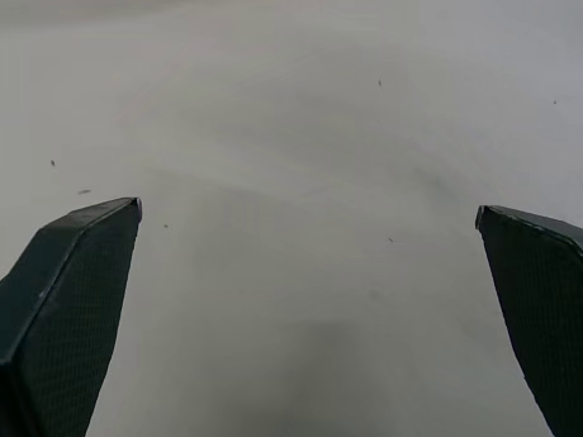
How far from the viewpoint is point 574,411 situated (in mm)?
72

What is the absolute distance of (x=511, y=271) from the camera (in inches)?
3.55

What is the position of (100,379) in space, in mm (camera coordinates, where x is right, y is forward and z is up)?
(-30, 80, -26)

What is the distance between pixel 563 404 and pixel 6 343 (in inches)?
2.96

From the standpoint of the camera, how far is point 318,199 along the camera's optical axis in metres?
0.150

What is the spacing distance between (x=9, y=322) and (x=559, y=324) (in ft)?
0.244

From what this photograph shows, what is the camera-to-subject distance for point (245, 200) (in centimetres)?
14.7

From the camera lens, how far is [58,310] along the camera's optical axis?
6.4 cm

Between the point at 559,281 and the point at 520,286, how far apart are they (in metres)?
0.011

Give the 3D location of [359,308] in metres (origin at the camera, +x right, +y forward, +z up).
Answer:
(0.017, 0.126, -0.022)

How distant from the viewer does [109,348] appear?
0.276 feet

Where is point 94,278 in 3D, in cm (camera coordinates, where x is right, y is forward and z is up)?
(-3.0, 7.5, -0.9)

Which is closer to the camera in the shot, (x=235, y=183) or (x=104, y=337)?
(x=104, y=337)

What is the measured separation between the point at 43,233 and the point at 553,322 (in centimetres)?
7.6

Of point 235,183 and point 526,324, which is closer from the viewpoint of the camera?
point 526,324

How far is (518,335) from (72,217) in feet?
0.252

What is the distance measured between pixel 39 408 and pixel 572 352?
71mm

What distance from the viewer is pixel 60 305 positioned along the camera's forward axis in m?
0.064

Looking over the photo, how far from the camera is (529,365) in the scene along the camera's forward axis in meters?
0.083

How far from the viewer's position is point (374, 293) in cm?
12.9
